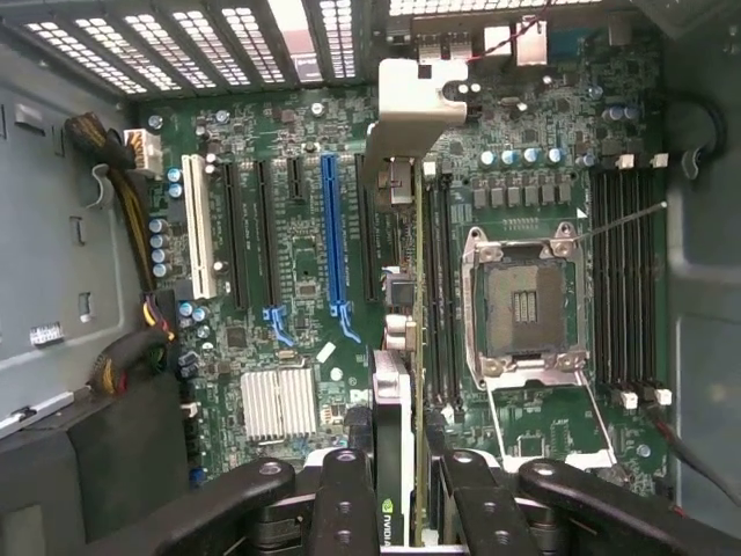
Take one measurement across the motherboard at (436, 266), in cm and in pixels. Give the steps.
Actual size ≈ 31.5 cm
Endpoints: (157, 273), (664, 261)
Size in the image = √((664 − 157)² + (273 − 261)²) = 507 px
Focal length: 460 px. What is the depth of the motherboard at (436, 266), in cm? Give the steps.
Depth = focal length × actual size ÷ size in the image = 460 × 31.5 ÷ 507 = 28.6 cm
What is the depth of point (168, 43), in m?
0.208
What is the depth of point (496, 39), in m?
0.248
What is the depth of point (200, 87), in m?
0.264
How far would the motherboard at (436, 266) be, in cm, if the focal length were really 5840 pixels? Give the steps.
Depth = focal length × actual size ÷ size in the image = 5840 × 31.5 ÷ 507 = 362.8 cm
